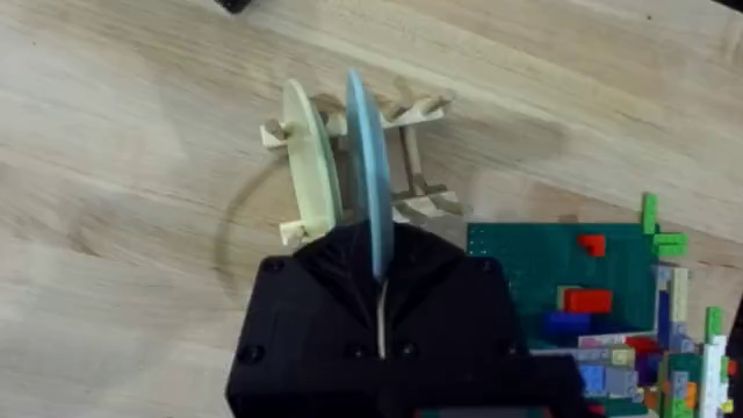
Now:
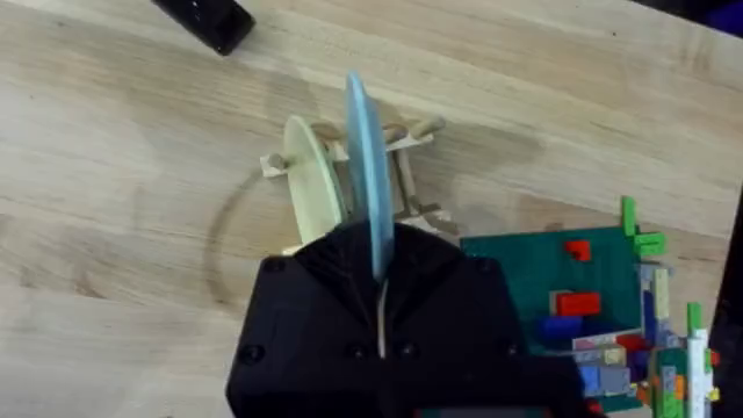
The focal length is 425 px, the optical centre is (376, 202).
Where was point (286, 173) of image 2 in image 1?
[285, 144]
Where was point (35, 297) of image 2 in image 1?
[28, 249]
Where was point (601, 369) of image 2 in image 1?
[607, 370]
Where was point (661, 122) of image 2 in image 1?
[692, 116]
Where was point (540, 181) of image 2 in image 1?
[557, 169]
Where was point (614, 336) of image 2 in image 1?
[624, 336]
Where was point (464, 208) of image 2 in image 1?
[473, 191]
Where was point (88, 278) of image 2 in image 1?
[83, 234]
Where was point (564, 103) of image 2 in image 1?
[589, 89]
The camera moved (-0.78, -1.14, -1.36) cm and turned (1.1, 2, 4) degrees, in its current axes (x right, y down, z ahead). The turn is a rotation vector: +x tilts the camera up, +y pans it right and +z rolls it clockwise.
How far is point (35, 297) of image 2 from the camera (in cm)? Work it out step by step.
In image 1: (28, 249)
Lens distortion: small
Without the rotation = (28, 249) rotated by (-1.1, -2, -4) degrees = (6, 284)
Shift in x = 6 - 35 = -29 px
Pixels from centre = 6 - 376 = -370 px
Depth = (focal length * move right - pixels from centre * move ahead) / shift = (425 * (-0.78) - (-370) * (-1.36)) / (-29) = (-331.5 - 503.2) / (-29) = -834.7 / (-29) = 28.8 cm
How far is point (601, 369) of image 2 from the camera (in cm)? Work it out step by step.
In image 1: (607, 370)
Lens distortion: small
Without the rotation = (607, 370) rotated by (-1.1, -2, -4) degrees = (601, 360)
Shift in y = 360 - 369 = -9 px, too small to triangulate
Estimated depth ~ 27.9 cm
